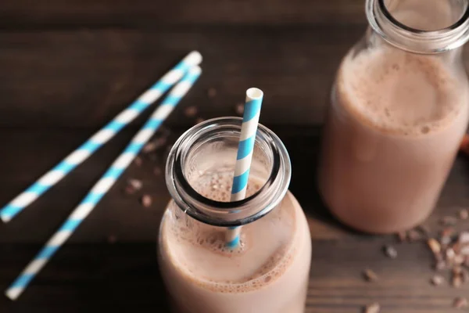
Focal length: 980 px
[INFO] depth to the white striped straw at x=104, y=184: 55 cm
